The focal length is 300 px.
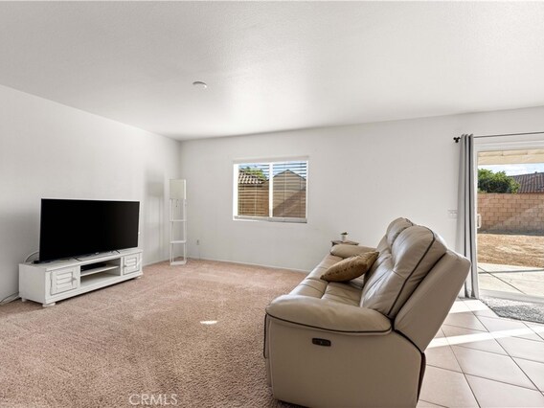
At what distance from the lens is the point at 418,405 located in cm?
192

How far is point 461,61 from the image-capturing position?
103 inches

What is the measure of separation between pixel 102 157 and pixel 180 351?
317 cm

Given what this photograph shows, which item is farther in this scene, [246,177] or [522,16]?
[246,177]

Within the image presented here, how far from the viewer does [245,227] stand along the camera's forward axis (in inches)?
209

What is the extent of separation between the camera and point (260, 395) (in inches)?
77.6

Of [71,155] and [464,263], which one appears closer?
[464,263]

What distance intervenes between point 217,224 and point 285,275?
168 centimetres

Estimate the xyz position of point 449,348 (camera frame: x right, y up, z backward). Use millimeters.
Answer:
(1520, -1234, -2577)

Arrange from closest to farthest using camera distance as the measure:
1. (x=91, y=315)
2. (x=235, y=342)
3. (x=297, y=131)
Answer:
(x=235, y=342), (x=91, y=315), (x=297, y=131)

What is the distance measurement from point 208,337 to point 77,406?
3.33ft

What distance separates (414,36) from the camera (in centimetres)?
228

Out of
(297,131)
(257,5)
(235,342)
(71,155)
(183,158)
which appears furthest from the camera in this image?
(183,158)

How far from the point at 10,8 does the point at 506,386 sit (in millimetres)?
4291

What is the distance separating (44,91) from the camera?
11.3 ft

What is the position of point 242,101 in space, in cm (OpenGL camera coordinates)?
(-34, 121, -357)

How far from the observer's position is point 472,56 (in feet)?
8.34

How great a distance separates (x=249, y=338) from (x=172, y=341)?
25.8 inches

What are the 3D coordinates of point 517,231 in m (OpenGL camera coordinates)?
(3.11, -0.35, -3.80)

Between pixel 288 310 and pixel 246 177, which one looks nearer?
pixel 288 310

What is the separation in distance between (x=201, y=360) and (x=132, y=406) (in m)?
0.55

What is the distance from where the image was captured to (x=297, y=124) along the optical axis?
4536mm

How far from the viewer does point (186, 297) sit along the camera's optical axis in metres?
3.62
